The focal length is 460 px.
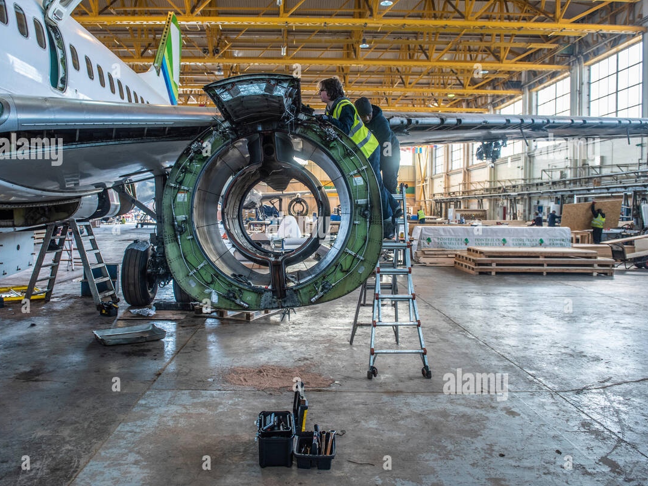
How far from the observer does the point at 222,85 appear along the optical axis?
2.91 m

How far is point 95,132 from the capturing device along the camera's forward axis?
3522 millimetres

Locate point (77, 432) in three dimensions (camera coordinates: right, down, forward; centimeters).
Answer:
(-163, 125, 295)

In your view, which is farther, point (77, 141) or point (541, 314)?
point (541, 314)

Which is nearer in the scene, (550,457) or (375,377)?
(550,457)

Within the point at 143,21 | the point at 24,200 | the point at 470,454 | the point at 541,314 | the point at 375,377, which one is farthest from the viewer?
the point at 143,21

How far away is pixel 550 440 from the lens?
300 cm

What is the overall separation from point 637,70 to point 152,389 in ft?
69.9

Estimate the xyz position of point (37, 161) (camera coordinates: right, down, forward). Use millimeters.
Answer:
(-2364, -669, 3725)

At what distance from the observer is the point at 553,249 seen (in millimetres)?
12093

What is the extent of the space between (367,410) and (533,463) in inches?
44.4

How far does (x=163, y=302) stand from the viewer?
7.25m

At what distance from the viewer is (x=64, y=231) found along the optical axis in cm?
804

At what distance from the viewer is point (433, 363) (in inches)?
181

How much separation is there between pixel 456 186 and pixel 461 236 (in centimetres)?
2326

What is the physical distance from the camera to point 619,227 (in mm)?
17753

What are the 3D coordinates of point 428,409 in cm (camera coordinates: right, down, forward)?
(77, 123, 345)

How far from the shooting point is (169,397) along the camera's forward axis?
11.9 feet

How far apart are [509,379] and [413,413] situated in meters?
1.26

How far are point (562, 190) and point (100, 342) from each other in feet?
67.7

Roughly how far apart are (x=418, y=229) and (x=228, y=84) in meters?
13.0

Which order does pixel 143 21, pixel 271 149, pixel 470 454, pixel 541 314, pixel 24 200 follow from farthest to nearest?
pixel 143 21 > pixel 541 314 > pixel 24 200 > pixel 271 149 > pixel 470 454

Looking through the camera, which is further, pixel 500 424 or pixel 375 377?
pixel 375 377
